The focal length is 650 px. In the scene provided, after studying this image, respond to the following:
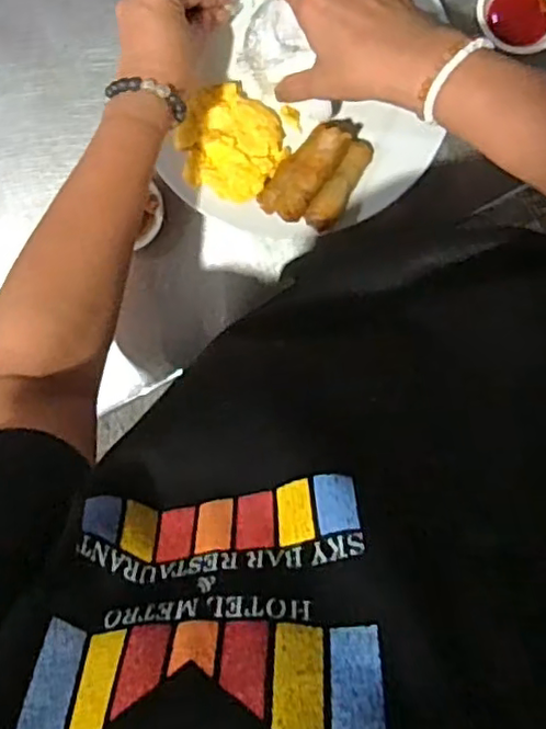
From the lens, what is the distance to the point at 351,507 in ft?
0.712

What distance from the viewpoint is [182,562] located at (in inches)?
8.87

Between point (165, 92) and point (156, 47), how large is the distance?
0.122 feet

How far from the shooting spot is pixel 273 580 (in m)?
0.211

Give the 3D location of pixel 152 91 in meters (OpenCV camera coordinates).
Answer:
(-0.082, -0.189, 0.417)

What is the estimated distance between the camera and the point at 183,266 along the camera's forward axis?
567 millimetres

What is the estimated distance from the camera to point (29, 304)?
0.352 meters

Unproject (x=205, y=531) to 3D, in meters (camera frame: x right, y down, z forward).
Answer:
(-0.024, 0.052, 0.232)

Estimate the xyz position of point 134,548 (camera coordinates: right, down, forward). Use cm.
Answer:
(-4.7, 5.7, 22.7)

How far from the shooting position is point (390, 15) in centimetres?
39.0

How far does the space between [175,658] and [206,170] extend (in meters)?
0.399

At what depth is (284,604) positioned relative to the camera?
8.04 inches

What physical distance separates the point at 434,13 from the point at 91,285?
14.02 inches

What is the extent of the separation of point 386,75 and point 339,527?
0.292 metres

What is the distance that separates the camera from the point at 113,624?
0.693 ft

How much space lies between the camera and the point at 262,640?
19.6 centimetres
